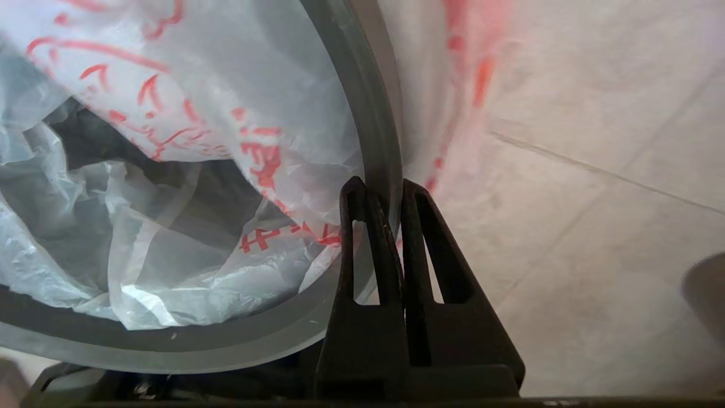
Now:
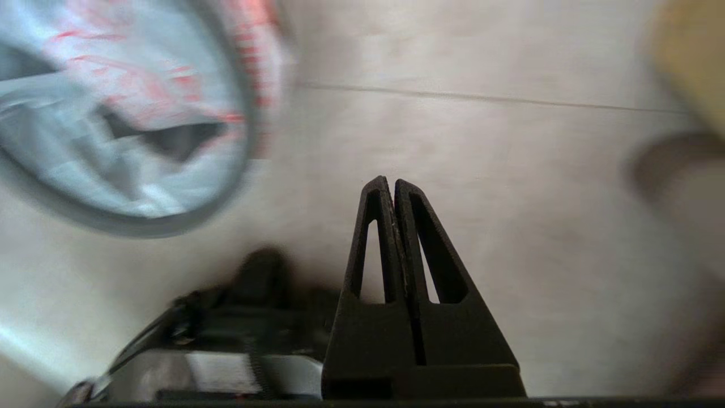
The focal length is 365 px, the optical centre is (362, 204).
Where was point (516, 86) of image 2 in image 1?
[628, 162]
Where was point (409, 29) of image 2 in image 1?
[538, 60]
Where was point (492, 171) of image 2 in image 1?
[552, 241]
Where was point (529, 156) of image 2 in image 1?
[600, 236]
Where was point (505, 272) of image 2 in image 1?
[515, 332]
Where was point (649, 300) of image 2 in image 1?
[637, 379]
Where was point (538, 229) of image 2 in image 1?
[569, 303]
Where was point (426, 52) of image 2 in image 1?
[545, 95]
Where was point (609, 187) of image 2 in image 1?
[661, 282]
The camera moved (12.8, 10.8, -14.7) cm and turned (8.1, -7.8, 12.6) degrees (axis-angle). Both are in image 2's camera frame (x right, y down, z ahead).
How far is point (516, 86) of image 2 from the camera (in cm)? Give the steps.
In image 1: (628, 162)
Lens distortion: small
Corrected for the turn = (628, 162) rotated by (-8.1, 7.8, -12.6) degrees = (694, 143)
Shift in x = 694 - 516 = 178 px
Pixels from centre = 694 - 362 = 332 px
Depth = (focal length * move right - pixels from centre * move ahead) / shift = (365 * 12.8 - 332 * (-14.7)) / 178 = (4672 - (-4880.4)) / 178 = 9552.4 / 178 = 53.7 cm
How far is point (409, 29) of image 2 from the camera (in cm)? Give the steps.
In image 1: (538, 60)
Lens distortion: small
Corrected for the turn = (538, 60) rotated by (-8.1, 7.8, -12.6) degrees = (560, 68)
Shift in x = 560 - 409 = 151 px
Pixels from centre = 560 - 362 = 198 px
Depth = (focal length * move right - pixels from centre * move ahead) / shift = (365 * 12.8 - 198 * (-14.7)) / 151 = (4672 - (-2910.6)) / 151 = 7582.6 / 151 = 50.2 cm
